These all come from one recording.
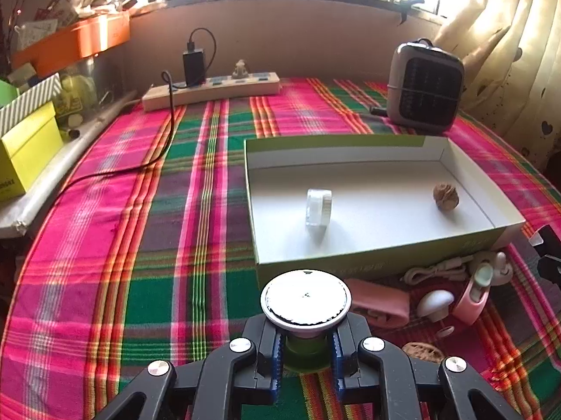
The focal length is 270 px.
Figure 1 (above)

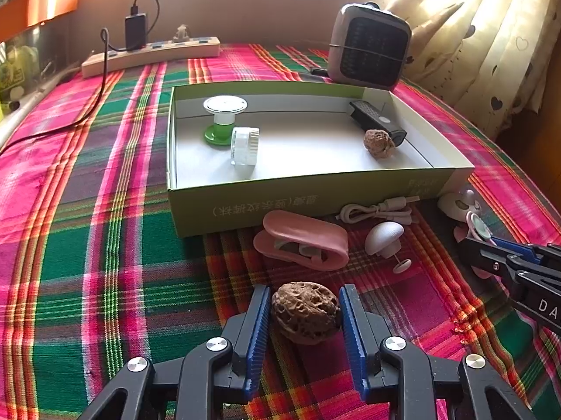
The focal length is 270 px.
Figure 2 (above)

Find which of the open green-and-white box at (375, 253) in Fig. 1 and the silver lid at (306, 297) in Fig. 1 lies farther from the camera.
open green-and-white box
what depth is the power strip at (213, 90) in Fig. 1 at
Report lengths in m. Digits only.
0.407
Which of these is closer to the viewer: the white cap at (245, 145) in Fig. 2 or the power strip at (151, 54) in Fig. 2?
white cap
